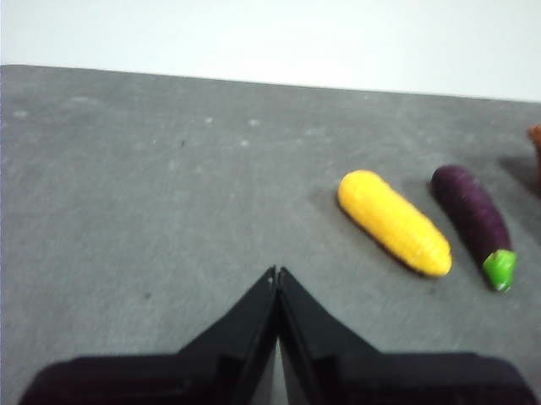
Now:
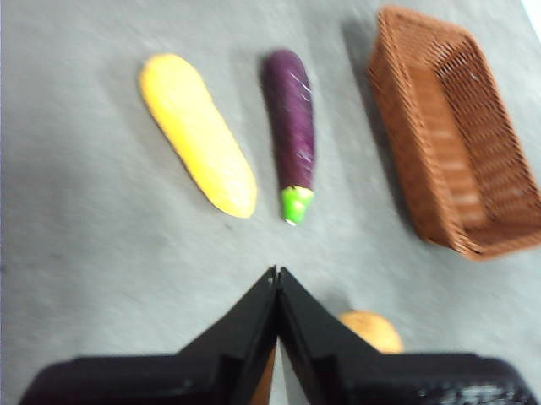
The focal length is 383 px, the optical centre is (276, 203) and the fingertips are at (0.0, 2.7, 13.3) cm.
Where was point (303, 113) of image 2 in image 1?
[481, 196]
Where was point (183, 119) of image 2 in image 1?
[372, 202]
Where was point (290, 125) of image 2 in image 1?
[470, 206]
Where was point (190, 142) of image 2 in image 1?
[381, 216]
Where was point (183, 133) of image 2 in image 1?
[374, 211]
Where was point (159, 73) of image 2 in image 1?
[351, 180]
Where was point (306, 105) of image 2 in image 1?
[482, 191]
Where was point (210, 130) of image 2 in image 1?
[396, 206]
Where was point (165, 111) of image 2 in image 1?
[357, 201]
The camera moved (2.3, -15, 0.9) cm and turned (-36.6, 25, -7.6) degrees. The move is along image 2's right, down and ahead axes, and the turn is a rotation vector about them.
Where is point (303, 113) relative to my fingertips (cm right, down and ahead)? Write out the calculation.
Match in image 1: (481, 196)
Lens distortion: small
With the camera's turn undone = (481, 196) rotated by (36.6, -25, 7.6) degrees = (331, -52)
Shift in y = -52 − 113 = -165 px
Pixels from centre = -52 − 203 = -255 px
Depth = (focal length × move down − pixels from centre × move ahead) / shift = (383 × (-15) − (-255) × 0.9) / (-165) = (-5745 − (-229.5)) / (-165) = -5515.5 / (-165) = 33.4 cm
Right of the camera = (x − centre x) × depth / focal length = (303 − 276) × 33.4 / 383 = 2.4 cm
Down from the camera = (y − centre y) × depth / focal length = (113 − 203) × 33.4 / 383 = -7.8 cm
From the fingertips = (right, down, depth) − fingertips = (2.4, -7.8, 33.4) − (0.0, 2.7, 13.3) = (2.4, -10.5, 20.1) cm
If I closed now, would that point be between the fingertips? no
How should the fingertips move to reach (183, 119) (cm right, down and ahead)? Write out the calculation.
Match in image 1: (372, 202)
Lens distortion: small
With the camera's turn undone = (372, 202) rotated by (36.6, -25, 7.6) degrees = (217, -80)
Shift in y = -80 − 119 = -199 px
Pixels from centre = -80 − 203 = -283 px
Depth = (focal length × move down − pixels from centre × move ahead) / shift = (383 × (-15) − (-283) × 0.9) / (-199) = (-5745 − (-254.7)) / (-199) = -5490.3 / (-199) = 27.6 cm
Right of the camera = (x − centre x) × depth / focal length = (183 − 276) × 27.6 / 383 = -6.7 cm
Down from the camera = (y − centre y) × depth / focal length = (119 − 203) × 27.6 / 383 = -6.1 cm
From the fingertips = (right, down, depth) − fingertips = (-6.7, -6.1, 27.6) − (0.0, 2.7, 13.3) = (-6.7, -8.8, 14.3) cm
If I closed now, would that point be between the fingertips? no
